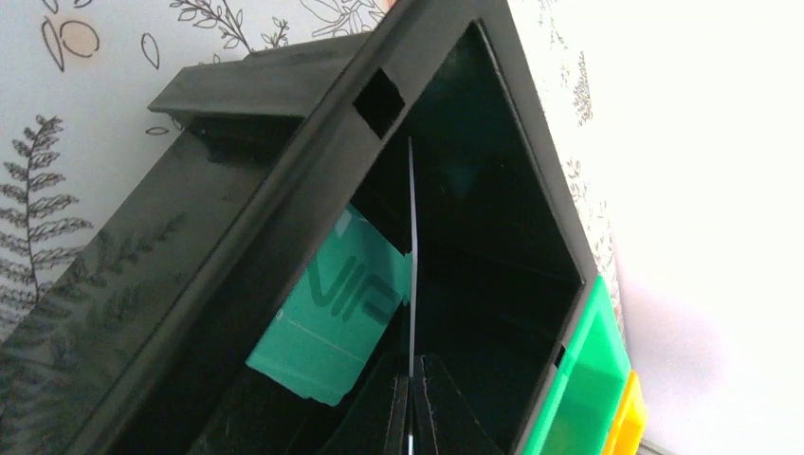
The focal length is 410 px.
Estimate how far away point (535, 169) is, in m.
0.10
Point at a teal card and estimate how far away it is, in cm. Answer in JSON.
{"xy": [317, 345], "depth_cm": 13.7}
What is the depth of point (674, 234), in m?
0.37
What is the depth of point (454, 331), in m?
0.15
